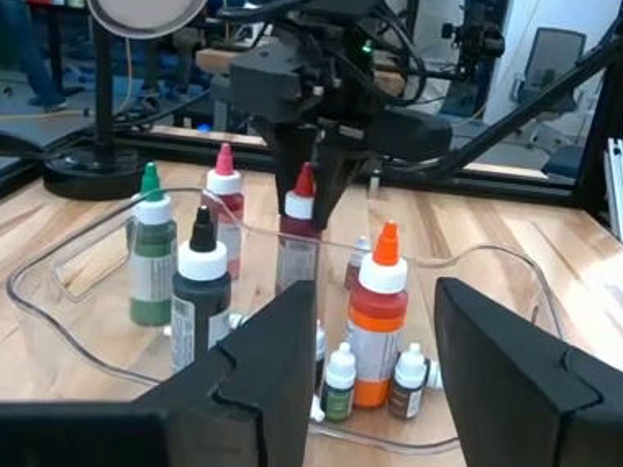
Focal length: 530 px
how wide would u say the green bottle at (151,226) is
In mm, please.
Just about 33 millimeters.
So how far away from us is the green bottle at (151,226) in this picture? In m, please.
It's 0.366 meters away.
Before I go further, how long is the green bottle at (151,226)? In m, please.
I'd guess 0.120 meters.
